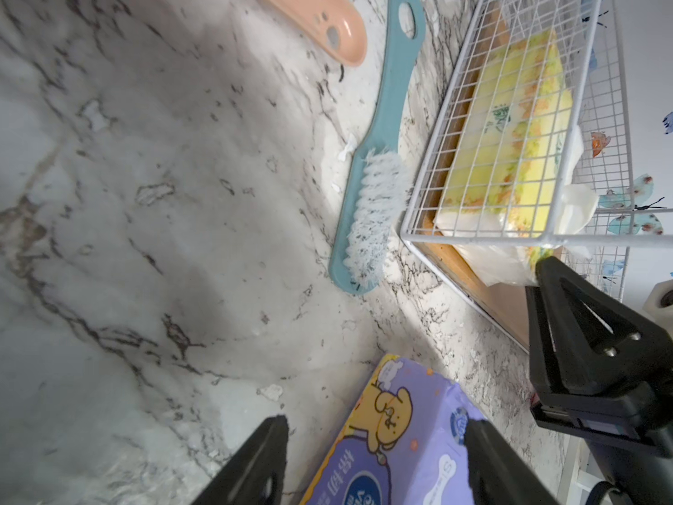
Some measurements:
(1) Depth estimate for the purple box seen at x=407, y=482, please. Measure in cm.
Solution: 11.3cm
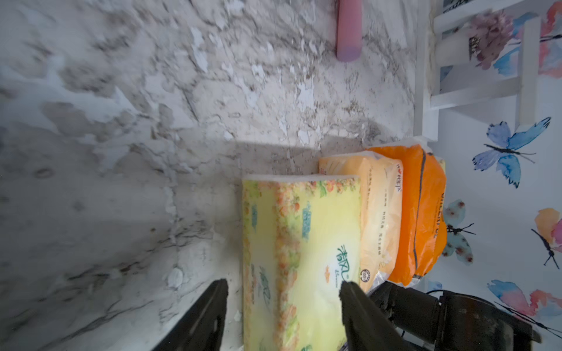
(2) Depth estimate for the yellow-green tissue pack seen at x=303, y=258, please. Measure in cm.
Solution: 11.7cm
